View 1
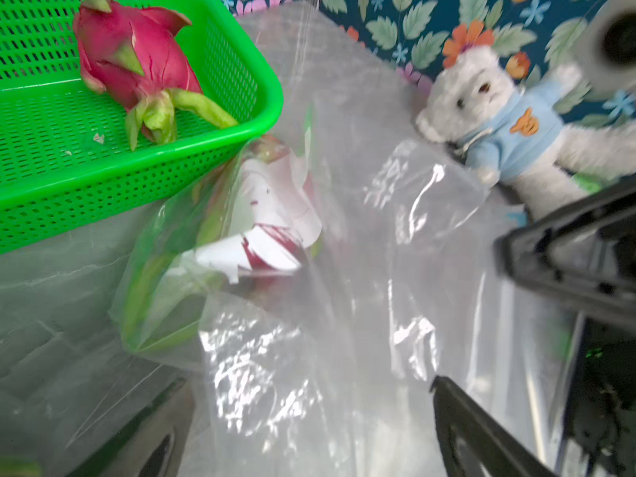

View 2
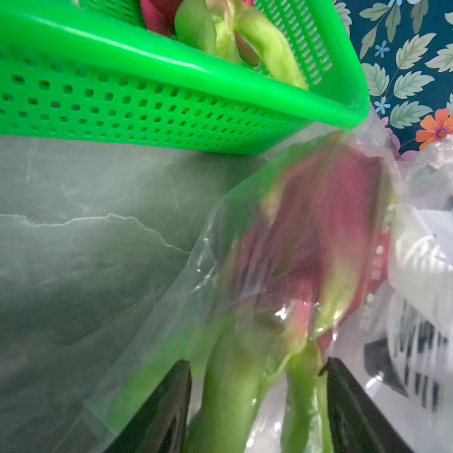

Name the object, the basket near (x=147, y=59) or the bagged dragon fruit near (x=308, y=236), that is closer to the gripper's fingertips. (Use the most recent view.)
The bagged dragon fruit.
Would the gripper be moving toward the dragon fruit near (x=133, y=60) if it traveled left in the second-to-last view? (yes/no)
Yes.
